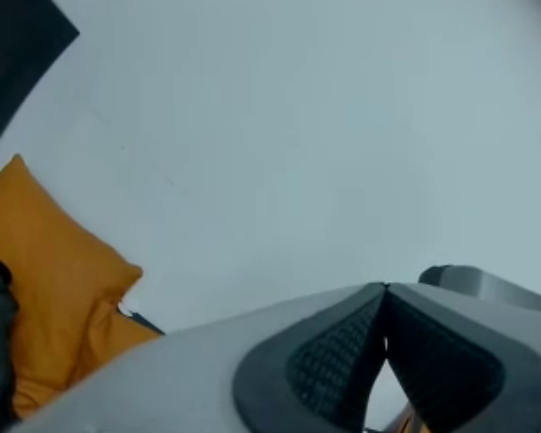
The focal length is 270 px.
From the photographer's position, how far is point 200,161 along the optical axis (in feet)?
2.693

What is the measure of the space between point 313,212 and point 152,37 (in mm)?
773

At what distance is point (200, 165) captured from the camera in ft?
2.695

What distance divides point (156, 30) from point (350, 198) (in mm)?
849

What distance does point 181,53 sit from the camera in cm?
80.0

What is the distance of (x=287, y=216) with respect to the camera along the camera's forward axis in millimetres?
825

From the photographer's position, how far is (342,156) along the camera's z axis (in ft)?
2.655

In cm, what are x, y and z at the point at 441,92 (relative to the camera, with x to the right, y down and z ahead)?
(61.3, -46.1, 77.6)

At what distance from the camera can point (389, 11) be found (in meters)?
0.758

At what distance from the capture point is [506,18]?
0.716m

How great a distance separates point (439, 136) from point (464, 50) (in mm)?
448

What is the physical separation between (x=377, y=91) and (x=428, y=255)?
2.025ft

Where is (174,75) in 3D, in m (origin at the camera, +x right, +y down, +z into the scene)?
(-0.328, -0.415, 0.805)

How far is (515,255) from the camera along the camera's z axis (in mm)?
812
